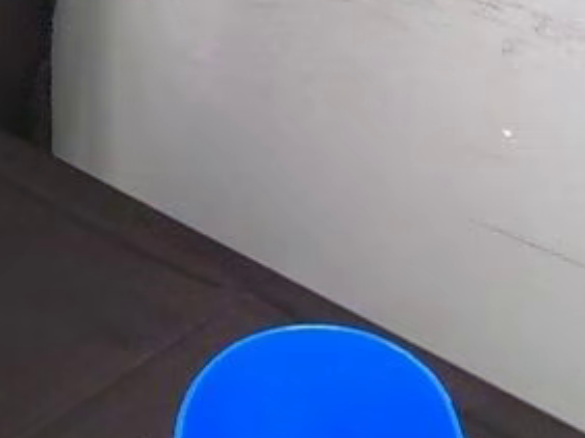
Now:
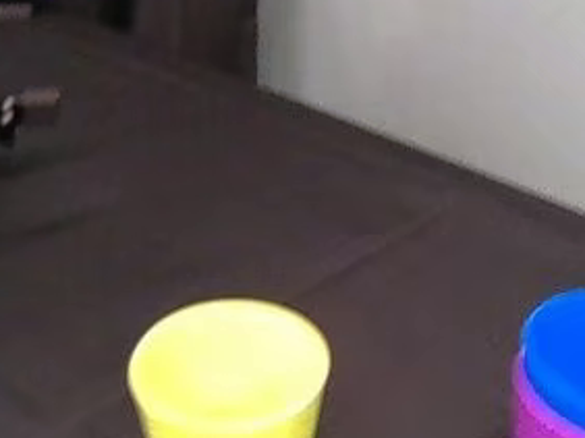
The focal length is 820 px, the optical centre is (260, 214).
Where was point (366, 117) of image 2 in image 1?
[171, 164]
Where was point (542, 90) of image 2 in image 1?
[340, 153]
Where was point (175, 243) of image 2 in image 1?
out of view
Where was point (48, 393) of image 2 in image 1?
out of view
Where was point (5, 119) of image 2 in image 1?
out of view
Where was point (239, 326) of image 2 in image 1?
out of view
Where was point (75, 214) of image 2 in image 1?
out of view
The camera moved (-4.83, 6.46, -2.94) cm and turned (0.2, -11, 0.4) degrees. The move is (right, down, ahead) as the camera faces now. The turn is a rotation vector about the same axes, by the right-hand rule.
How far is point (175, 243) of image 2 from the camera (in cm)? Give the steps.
Same point in image 1: out of view, so can't triangulate
Depth by eye ~ 48.5 cm
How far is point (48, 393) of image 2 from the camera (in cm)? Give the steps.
Same point in image 1: out of view, so can't triangulate
Depth by eye ~ 37.1 cm
